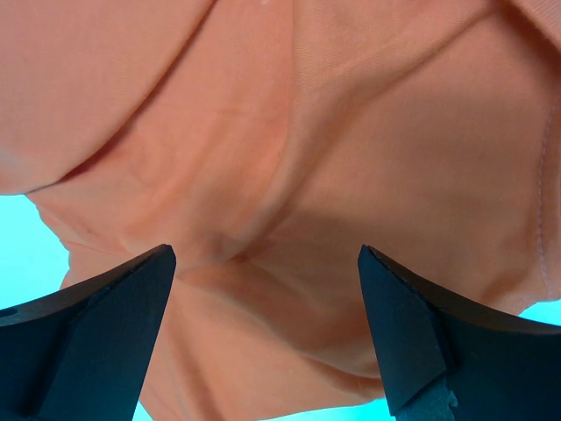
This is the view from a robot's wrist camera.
**What distance separates the spot at (x=56, y=324) from the camera in centimeters?**
7.2cm

**depth from camera for the spot at (x=251, y=279)
Give it in centimeters.**
18.4cm

**Which sits further from the lens, the spot at (x=246, y=104) or the spot at (x=458, y=83)?**
The spot at (x=246, y=104)

